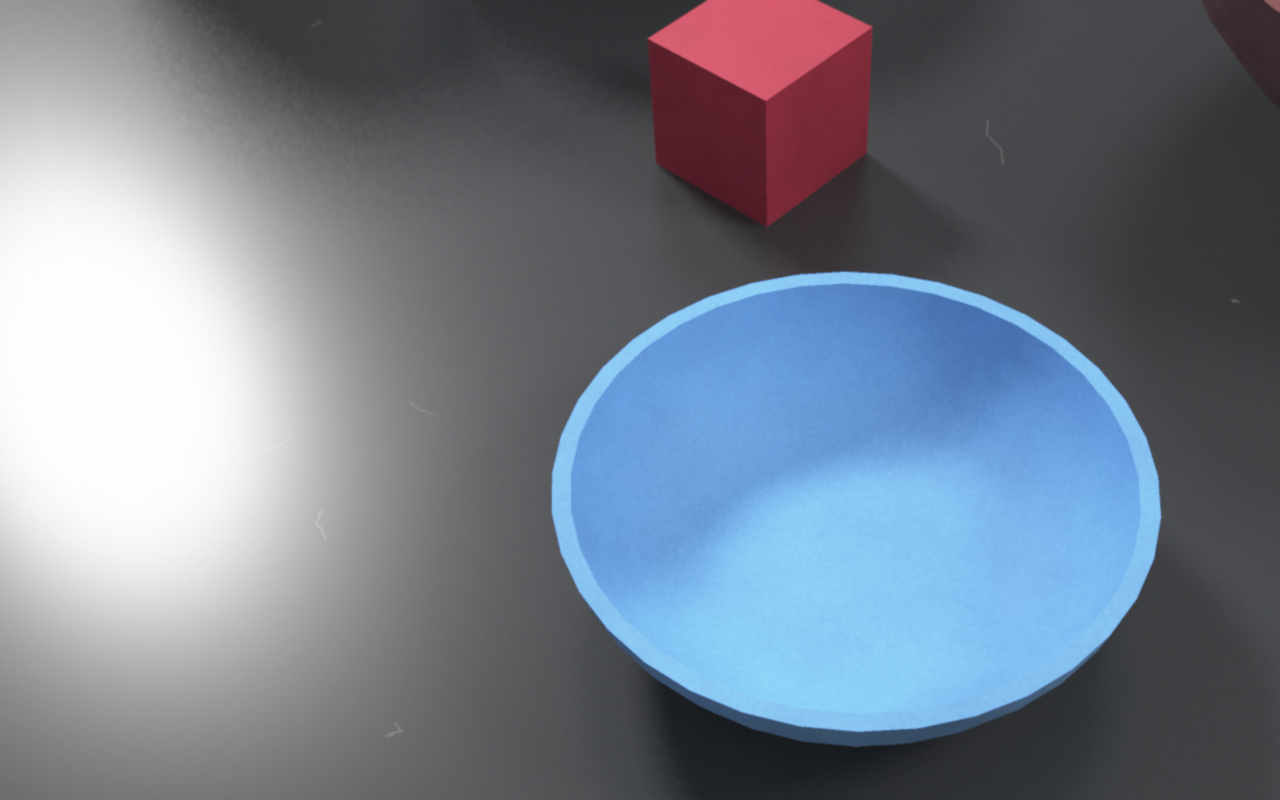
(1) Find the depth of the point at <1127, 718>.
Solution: around 27.8 centimetres
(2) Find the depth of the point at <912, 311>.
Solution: around 31.3 centimetres
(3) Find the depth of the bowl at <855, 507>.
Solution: around 30.6 centimetres
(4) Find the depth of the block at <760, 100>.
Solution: around 34.2 centimetres
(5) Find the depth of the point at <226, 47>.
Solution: around 42.0 centimetres
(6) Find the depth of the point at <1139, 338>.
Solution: around 33.6 centimetres
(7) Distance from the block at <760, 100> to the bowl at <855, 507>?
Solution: around 8.6 centimetres
